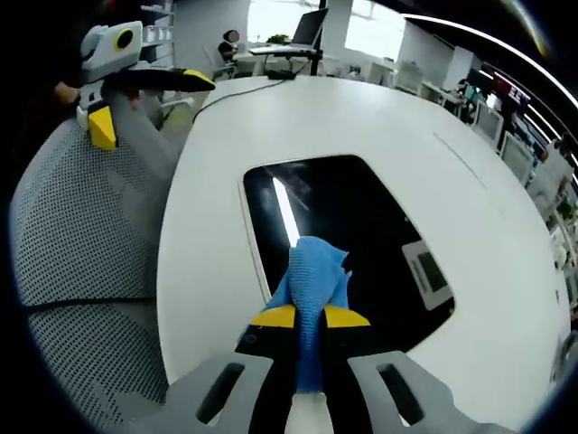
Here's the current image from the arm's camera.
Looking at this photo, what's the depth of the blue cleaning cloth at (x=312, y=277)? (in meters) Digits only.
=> 0.108
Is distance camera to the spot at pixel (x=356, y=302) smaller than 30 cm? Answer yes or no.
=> yes
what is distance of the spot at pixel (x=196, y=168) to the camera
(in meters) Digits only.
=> 0.207
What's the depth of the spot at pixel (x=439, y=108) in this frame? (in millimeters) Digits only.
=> 718
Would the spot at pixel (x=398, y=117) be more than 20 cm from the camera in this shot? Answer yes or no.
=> yes
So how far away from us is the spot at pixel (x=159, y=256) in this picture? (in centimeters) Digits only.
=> 13.7
